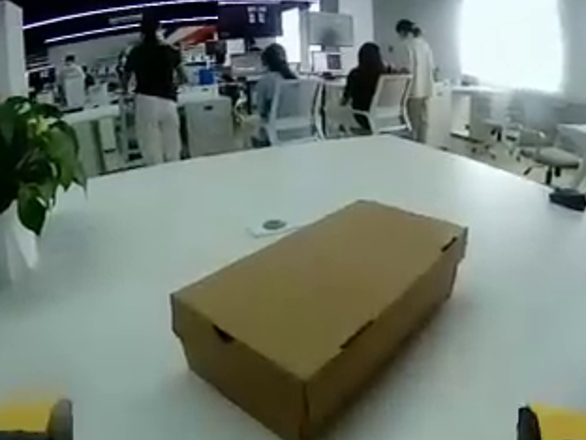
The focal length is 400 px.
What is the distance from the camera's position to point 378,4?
18.864 ft

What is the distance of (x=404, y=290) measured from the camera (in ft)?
1.073

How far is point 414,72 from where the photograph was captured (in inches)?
128.17

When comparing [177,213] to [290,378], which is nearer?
[290,378]

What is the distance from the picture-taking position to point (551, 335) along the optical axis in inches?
14.62

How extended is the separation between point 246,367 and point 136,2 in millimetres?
6702

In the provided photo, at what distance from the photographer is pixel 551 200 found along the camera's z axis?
0.756 m

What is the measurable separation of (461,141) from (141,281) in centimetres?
447.3

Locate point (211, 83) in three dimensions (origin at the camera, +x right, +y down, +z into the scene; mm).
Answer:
(-1158, -1927, 5293)

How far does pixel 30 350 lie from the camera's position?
380 mm

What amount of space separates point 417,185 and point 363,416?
25.52 inches

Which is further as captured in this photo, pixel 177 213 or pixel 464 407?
pixel 177 213

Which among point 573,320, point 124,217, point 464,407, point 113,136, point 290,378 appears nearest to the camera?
point 290,378

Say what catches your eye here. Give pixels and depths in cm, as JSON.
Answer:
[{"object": "brown cardboard shoe box", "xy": [318, 313], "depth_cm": 30.4}]

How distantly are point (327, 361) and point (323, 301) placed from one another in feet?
0.231

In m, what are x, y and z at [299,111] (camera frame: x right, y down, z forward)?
(0.048, -0.798, 2.855)

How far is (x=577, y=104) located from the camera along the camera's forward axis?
3.273 metres

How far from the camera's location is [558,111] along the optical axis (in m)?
3.465
